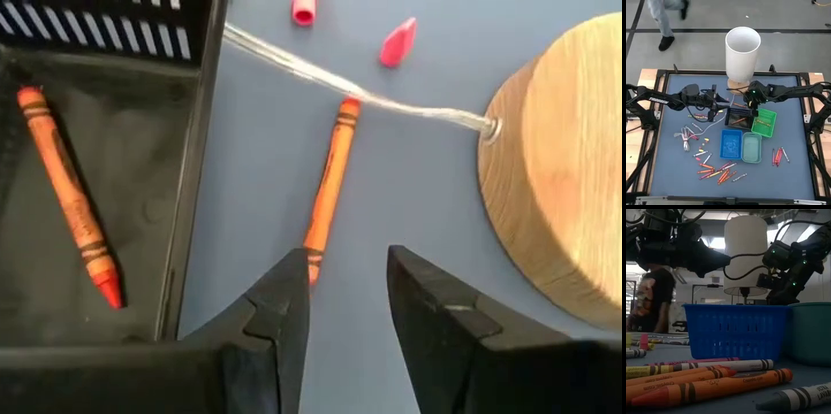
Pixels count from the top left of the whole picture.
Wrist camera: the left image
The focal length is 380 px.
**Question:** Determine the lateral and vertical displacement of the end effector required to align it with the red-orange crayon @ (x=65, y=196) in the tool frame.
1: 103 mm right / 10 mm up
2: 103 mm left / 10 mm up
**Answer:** 2

